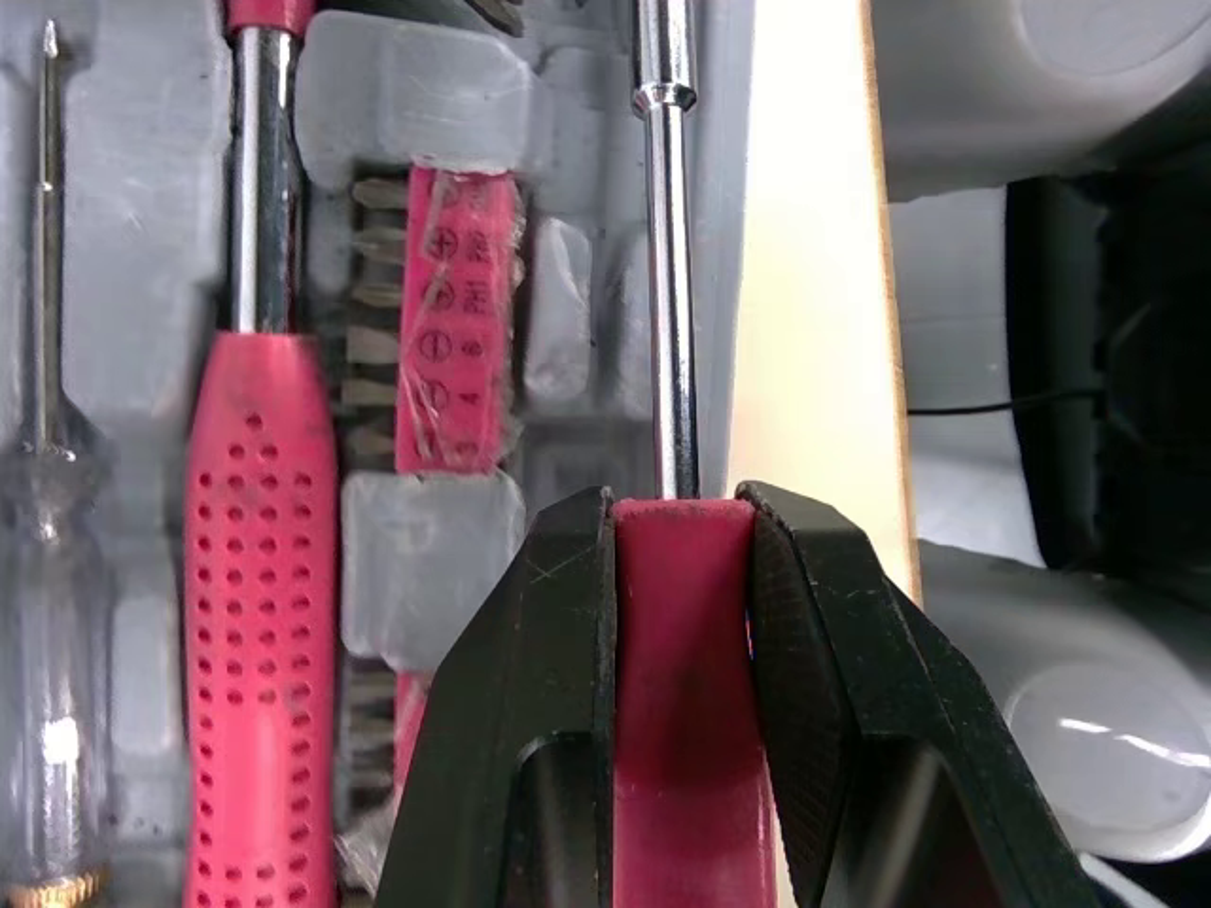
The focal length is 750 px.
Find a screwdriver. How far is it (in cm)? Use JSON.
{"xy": [262, 445], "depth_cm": 10.7}
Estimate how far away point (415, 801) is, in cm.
5.6
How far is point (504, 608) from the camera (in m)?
0.07
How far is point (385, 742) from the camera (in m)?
0.12
